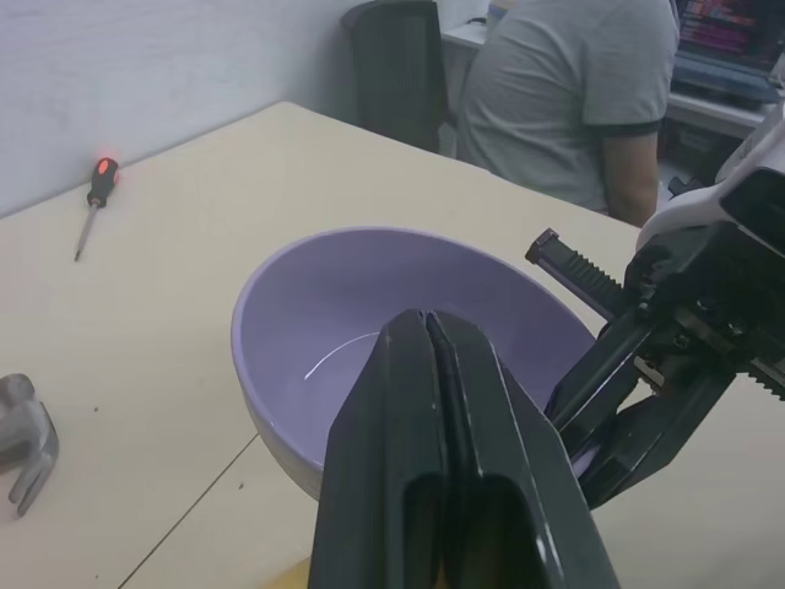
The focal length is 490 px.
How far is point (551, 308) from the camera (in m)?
0.219
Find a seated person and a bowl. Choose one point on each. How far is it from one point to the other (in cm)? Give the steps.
Seated person: at (564, 87), depth ≈ 80.8 cm
Bowl: at (342, 307), depth ≈ 22.3 cm
Offset in the image plane ≈ 47.7 cm
Depth offset = 80.8 - 22.3 = 58.5 cm
Total distance = sqrt(offset in the image plane^2 + depth offset^2) = sqrt(47.7^2 + 58.5^2) = 75.5 cm
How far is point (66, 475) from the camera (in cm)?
29.4
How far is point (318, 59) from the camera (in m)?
0.846
